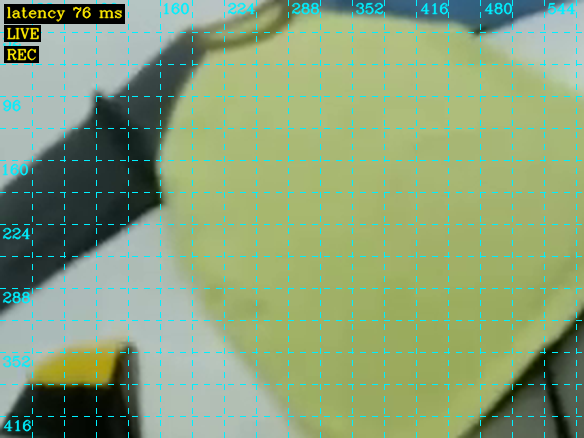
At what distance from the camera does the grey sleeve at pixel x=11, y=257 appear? ~30.5 centimeters.
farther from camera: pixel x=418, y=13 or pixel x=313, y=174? Pixel x=418, y=13.
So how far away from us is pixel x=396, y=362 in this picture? ~23.9 centimeters.
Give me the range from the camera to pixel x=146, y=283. ~28.7 centimeters.
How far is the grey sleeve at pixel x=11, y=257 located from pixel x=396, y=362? ~28.6 centimeters.
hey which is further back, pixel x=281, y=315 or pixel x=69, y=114 Pixel x=69, y=114.
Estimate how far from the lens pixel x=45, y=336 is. ~26.7 centimeters.
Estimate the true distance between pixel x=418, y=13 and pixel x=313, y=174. ~26.3 centimeters.
